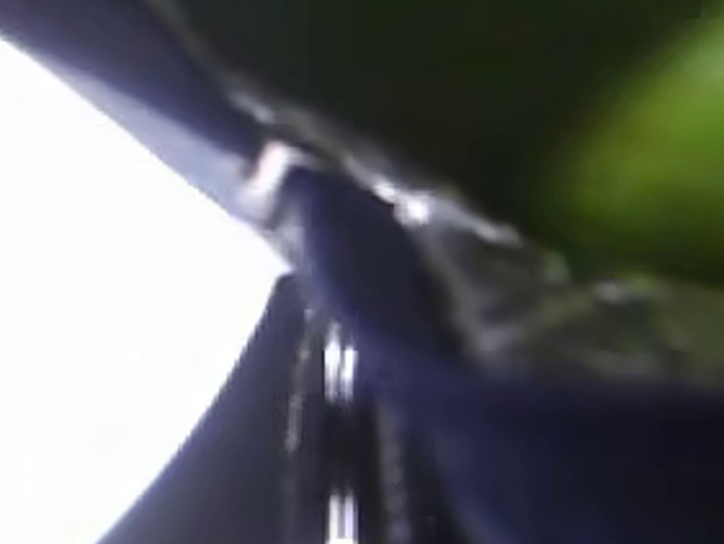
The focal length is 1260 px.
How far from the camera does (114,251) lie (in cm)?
21.2

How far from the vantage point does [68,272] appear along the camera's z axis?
0.212 metres

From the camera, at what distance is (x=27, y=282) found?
8.39 inches

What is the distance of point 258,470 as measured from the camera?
0.282 feet

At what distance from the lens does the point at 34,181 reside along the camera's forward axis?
218 mm

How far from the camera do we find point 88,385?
206 mm

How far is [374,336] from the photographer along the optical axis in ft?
0.343

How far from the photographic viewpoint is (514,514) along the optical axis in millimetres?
82
